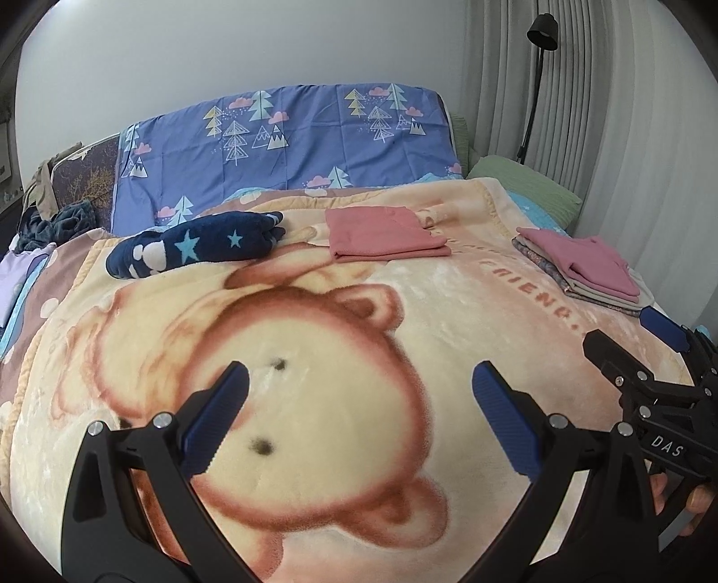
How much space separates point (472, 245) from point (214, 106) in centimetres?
106.0

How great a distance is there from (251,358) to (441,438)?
8.14 inches

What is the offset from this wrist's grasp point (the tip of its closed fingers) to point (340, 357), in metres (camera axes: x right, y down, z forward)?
(-0.019, 0.041, 0.147)

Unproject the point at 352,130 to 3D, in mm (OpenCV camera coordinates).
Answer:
(-27, -625, 997)

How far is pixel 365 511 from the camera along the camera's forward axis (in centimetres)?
16.0

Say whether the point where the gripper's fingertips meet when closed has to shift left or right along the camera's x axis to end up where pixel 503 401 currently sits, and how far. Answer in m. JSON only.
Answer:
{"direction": "right", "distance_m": 0.050}

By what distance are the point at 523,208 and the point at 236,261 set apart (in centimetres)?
84.8

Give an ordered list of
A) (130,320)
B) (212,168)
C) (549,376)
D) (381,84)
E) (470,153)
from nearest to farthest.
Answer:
(549,376), (130,320), (212,168), (381,84), (470,153)

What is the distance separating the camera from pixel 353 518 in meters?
0.155

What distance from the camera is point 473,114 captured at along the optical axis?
124.3cm

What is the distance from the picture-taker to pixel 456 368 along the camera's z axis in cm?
25.8

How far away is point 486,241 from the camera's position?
0.603 metres

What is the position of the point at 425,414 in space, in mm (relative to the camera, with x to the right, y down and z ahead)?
(59, 117, 222)

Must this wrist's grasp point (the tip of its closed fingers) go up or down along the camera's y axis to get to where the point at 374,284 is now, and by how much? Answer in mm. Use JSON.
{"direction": "up", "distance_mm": 35}

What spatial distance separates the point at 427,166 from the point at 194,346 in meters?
1.078

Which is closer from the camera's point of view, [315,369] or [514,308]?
[315,369]

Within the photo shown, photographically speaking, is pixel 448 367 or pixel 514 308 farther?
pixel 514 308

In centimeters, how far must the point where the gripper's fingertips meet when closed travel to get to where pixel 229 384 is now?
6.4

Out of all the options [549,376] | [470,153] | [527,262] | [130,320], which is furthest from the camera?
[470,153]

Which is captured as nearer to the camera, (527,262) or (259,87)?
(527,262)

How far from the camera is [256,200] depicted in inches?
26.81

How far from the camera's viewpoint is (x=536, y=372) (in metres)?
0.244

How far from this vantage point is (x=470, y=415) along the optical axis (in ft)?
0.712

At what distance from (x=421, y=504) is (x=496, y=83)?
1625 millimetres

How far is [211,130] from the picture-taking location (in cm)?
83.2

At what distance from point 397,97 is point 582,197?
90.3cm

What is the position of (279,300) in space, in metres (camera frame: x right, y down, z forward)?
(-0.103, 0.021, 0.344)
